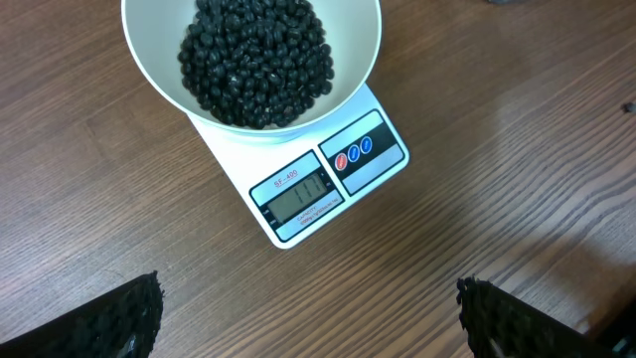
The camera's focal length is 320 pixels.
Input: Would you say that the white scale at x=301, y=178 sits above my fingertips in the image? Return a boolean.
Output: true
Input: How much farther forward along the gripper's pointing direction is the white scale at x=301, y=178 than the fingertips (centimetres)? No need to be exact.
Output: 18 centimetres
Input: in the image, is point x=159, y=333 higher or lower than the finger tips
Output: lower
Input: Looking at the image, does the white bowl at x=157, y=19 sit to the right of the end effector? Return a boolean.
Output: false
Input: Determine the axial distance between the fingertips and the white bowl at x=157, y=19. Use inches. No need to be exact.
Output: 7 inches
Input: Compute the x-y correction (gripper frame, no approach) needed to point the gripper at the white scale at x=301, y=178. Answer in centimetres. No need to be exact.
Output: 1 centimetre left and 5 centimetres down
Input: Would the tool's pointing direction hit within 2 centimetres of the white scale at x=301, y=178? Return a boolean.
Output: false
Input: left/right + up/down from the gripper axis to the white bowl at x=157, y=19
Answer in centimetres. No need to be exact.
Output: 12 centimetres left, then 7 centimetres up
